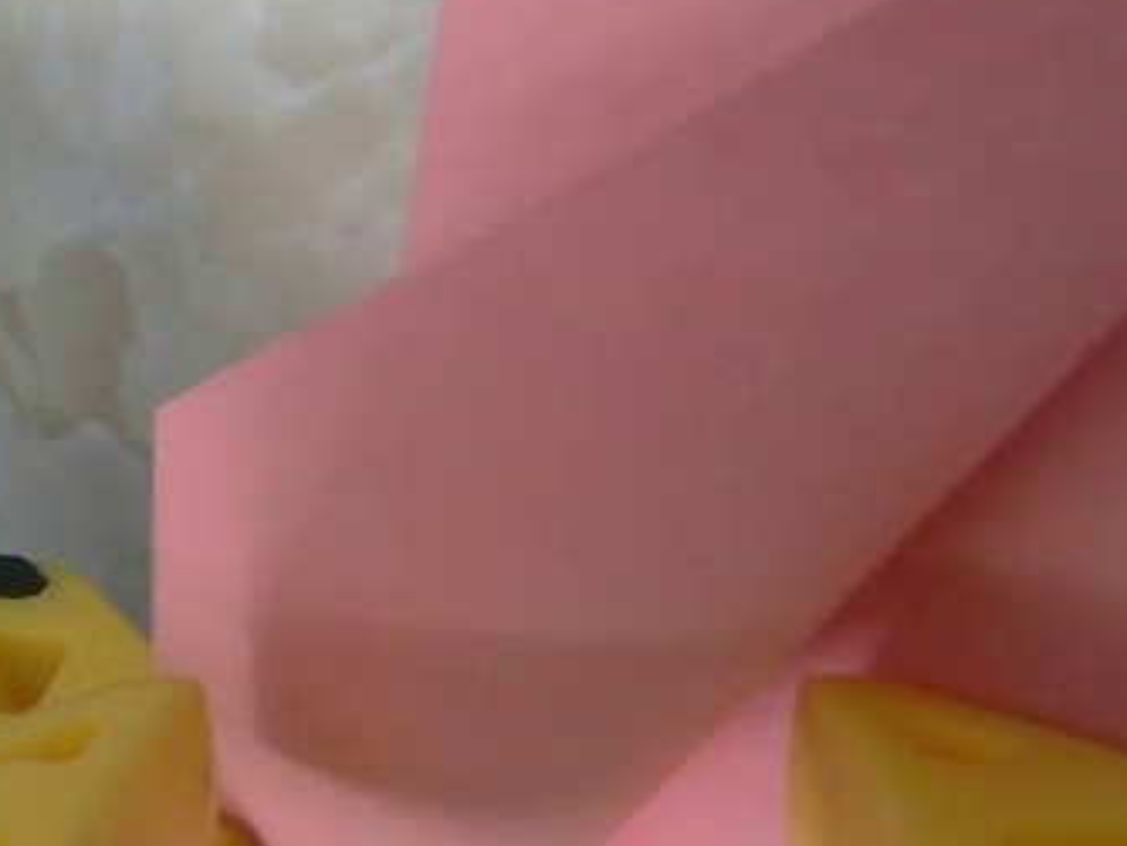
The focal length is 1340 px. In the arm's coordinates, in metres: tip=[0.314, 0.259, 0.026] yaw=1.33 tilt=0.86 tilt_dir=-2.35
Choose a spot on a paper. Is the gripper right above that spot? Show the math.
Paper: at (786, 208)
Where the gripper would land: (511, 738)
Gap right in the picture ≈ 0.019 m
Gap up in the picture ≈ 0.038 m
Picture right, in the arm's axes = (cos(yaw), sin(yaw)) = (cos(1.33), sin(1.33)) = (0.238, 0.971)
Picture up, in the arm's axes = (-sin(yaw), cos(yaw)) = (-0.971, 0.238)
Move = gap right × picture right + gap up × picture up = 0.019 × (0.238, 0.971) + 0.038 × (-0.971, 0.238) = (-0.032, 0.027) m
New position = tip + move = (0.314, 0.259) + (-0.032, 0.027) = (0.282, 0.286) m
Distance to move = √((-0.032)² + 0.027²) = 0.042 m
Lined up (within 0.02 m)? 0.042 ≥ 0.02, so no
